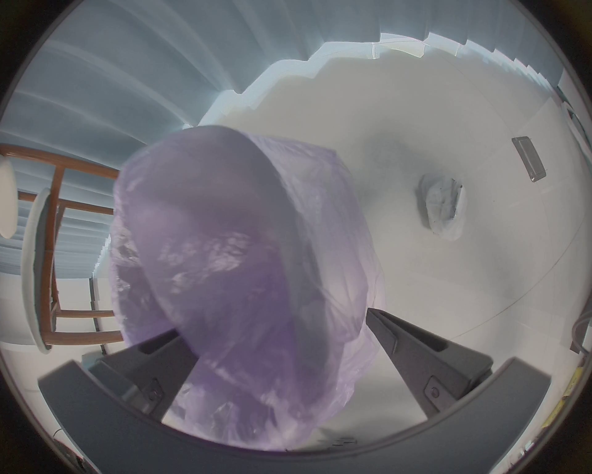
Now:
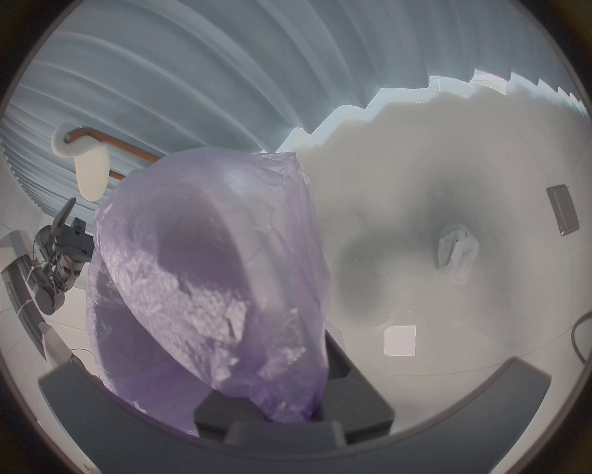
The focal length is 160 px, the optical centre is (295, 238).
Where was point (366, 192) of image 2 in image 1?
[322, 148]
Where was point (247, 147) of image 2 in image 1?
[165, 123]
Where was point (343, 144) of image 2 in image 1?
[284, 100]
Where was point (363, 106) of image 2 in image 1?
[305, 58]
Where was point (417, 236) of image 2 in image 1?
[394, 190]
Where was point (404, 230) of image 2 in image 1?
[378, 185]
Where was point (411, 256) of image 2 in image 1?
[392, 215]
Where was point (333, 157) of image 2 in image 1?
[273, 116]
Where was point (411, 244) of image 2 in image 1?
[389, 201]
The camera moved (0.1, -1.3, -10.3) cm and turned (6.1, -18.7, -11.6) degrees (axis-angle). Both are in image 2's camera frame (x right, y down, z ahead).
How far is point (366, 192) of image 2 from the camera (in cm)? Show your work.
Same point in image 1: (322, 148)
Lens distortion: too large to triangulate
Depth by eye ≈ 38.6 cm
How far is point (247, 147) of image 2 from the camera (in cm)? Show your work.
Same point in image 1: (165, 123)
Lens distortion: too large to triangulate
Depth by eye ≈ 67.0 cm
